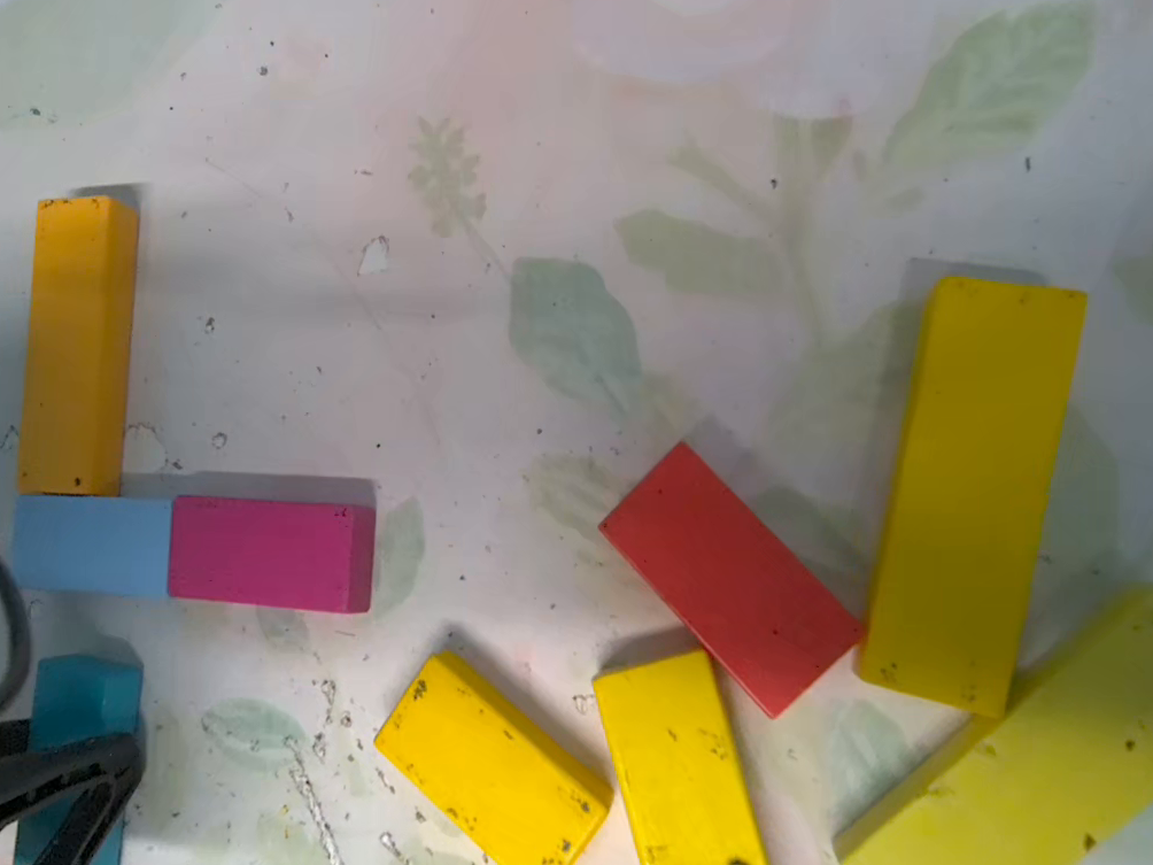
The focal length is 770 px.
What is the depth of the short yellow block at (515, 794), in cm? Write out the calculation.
True span ≈ 5.8 cm
Endpoints: (403, 699), (582, 850)
Apparent span = √((582 - 403)² + (850 - 699)²) = 234 px
Distance = focal length × true span / apparent span = 770 × 5.8 / 234 = 19.1 cm
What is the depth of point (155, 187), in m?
0.26
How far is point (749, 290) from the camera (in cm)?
20.5
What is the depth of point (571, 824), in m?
0.20
